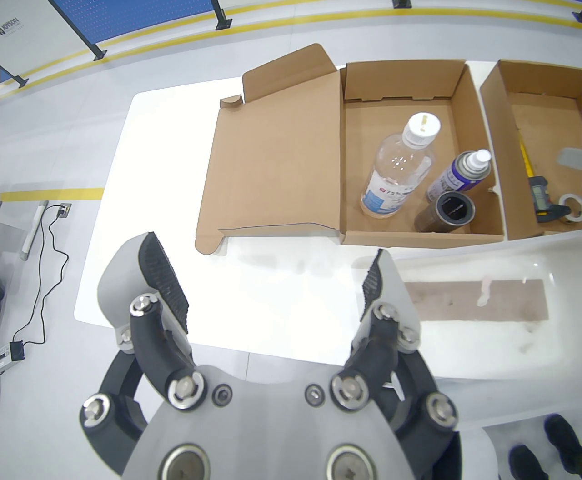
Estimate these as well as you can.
Give me the depth of the short black cylinder @ (448, 212).
Answer:
The camera is 29.9cm from the short black cylinder @ (448, 212).
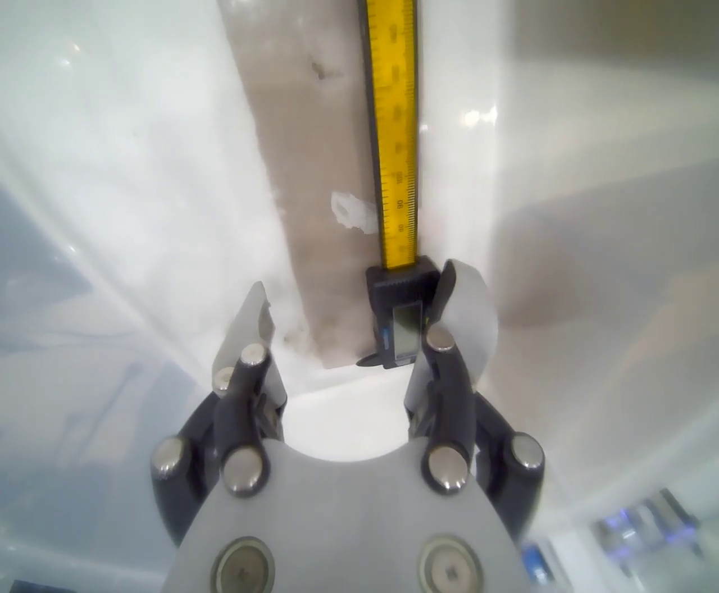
Give me the depth of the yellow scale @ (399, 140).
Answer:
The camera is 8.8cm from the yellow scale @ (399, 140).
